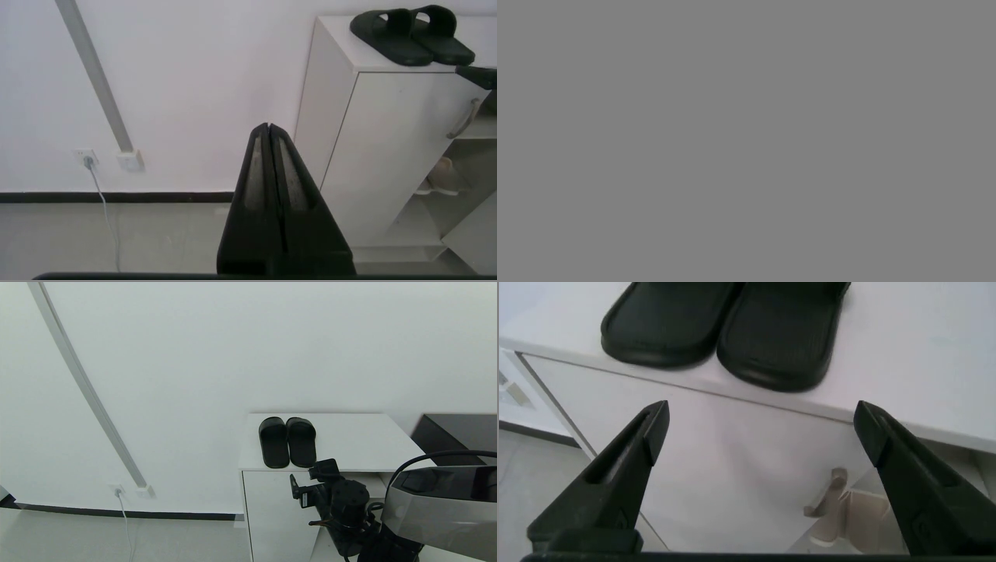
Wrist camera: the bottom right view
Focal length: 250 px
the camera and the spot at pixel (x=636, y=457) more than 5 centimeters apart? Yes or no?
Yes
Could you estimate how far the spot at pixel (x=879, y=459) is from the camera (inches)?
Close to 4 inches.
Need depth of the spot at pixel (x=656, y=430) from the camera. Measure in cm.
Somewhere near 11 centimeters.
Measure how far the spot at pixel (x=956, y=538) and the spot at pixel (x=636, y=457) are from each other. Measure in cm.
About 10 centimeters.
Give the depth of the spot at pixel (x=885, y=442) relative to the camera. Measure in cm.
10 centimeters.
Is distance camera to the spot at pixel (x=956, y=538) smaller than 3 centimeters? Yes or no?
No
